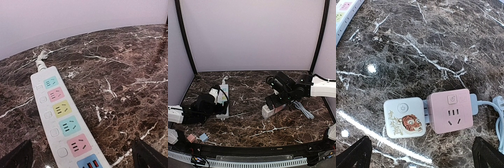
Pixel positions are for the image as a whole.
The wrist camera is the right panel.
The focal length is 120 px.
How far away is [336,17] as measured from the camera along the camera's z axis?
0.809 ft

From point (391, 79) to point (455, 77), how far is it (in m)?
0.140

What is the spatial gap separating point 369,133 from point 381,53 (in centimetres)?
18.1

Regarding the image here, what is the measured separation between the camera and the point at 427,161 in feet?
0.748

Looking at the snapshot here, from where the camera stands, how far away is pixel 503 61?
0.887 ft

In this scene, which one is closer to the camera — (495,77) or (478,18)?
(495,77)

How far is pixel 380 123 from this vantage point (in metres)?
0.239

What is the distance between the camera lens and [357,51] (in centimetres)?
26.2

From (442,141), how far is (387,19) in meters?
0.325

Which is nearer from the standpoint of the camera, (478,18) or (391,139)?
(391,139)

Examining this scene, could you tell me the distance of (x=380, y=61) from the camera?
10.23 inches

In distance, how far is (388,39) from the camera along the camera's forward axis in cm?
26.9

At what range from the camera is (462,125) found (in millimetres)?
159

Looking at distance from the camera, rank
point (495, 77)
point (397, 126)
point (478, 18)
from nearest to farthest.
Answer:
point (397, 126) < point (495, 77) < point (478, 18)

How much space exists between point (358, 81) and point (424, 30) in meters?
0.199

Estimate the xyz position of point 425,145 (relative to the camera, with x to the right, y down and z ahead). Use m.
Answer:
(0.012, 0.132, 0.234)

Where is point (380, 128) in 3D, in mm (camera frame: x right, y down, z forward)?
(-84, 96, 237)

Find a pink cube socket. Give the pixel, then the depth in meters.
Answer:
(451, 111), 0.162 meters
